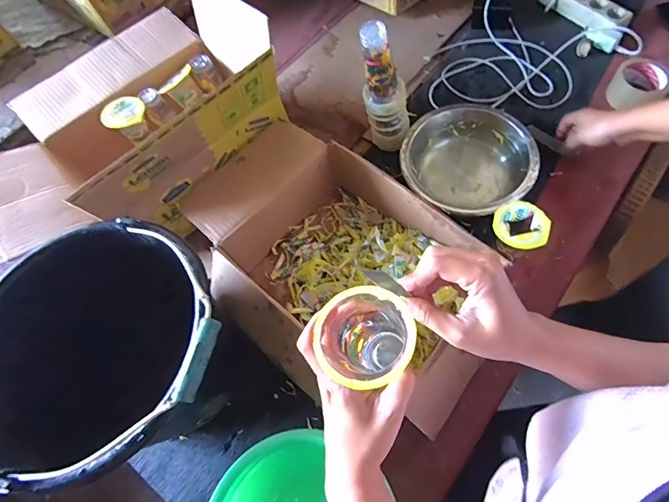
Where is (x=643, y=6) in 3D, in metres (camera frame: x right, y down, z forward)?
(0.734, -0.580, 0.870)

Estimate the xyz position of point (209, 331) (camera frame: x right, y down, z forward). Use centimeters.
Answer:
(-11.8, 7.7, 39.0)

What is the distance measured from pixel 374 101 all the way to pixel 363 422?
541 millimetres

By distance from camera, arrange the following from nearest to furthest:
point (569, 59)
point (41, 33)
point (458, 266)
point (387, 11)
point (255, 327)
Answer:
1. point (458, 266)
2. point (255, 327)
3. point (569, 59)
4. point (387, 11)
5. point (41, 33)

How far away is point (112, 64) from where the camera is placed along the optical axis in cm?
77.0

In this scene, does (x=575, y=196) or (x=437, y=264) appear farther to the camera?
(x=575, y=196)

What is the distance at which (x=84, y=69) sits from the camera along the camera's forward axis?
768mm

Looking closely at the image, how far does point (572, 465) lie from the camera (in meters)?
0.27

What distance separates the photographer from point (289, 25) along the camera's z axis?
0.95 metres

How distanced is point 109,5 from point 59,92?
0.28 meters

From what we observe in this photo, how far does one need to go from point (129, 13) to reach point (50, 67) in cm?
21.4

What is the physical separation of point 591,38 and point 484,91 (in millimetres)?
265

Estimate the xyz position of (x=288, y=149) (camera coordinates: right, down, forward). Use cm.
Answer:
(-7.0, -16.2, 63.7)

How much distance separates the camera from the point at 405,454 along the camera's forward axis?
0.56m

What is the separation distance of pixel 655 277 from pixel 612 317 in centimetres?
11.6

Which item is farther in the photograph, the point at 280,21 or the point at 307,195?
the point at 280,21

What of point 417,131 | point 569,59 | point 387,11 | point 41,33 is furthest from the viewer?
point 41,33

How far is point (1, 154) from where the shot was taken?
2.241 feet

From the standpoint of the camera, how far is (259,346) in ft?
2.00

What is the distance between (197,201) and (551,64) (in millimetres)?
743

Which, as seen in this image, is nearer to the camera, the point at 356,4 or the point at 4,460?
the point at 4,460

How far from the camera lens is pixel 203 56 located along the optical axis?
0.76m

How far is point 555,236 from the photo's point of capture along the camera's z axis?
2.140ft
